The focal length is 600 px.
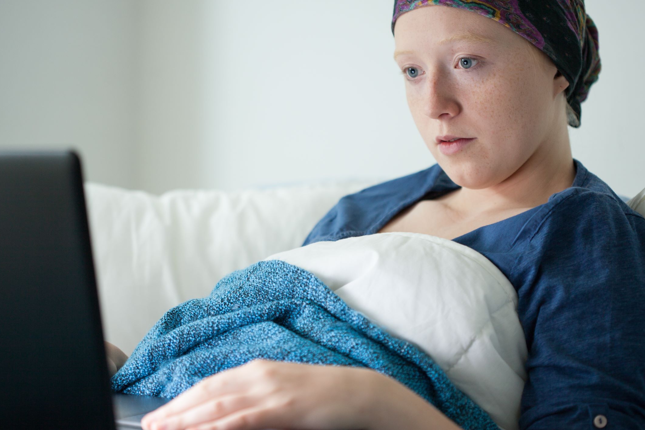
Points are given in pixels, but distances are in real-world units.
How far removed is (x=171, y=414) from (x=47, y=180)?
10.3 inches

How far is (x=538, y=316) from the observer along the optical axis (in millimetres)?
740

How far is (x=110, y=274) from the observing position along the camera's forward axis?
1299 mm

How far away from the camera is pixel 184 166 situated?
2576mm

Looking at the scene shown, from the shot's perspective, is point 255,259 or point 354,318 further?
point 255,259

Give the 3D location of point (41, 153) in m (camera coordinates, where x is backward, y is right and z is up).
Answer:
(-0.39, -0.18, 0.04)

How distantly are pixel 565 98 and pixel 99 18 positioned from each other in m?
2.08

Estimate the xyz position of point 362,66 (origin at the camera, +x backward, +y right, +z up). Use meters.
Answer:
(-1.85, 0.12, 0.46)

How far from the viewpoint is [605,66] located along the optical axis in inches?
52.5

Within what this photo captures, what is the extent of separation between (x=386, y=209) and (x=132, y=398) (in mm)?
638

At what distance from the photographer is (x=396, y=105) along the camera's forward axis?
1.77m

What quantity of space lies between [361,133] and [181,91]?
39.5 inches

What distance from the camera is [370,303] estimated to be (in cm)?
72

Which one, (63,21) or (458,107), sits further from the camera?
(63,21)

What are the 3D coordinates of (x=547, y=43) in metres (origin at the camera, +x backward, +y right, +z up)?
(-0.90, 0.33, 0.25)

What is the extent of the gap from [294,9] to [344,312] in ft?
5.18

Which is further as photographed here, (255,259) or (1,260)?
(255,259)

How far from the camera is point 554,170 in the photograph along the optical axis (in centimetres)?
100

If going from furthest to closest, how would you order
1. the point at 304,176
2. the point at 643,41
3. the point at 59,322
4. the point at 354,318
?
the point at 304,176 > the point at 643,41 > the point at 354,318 > the point at 59,322

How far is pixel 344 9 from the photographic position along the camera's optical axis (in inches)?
73.9

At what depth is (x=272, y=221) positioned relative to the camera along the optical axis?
1445 mm

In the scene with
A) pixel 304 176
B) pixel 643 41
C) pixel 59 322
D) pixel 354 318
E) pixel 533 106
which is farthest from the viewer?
pixel 304 176

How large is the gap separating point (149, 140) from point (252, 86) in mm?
686
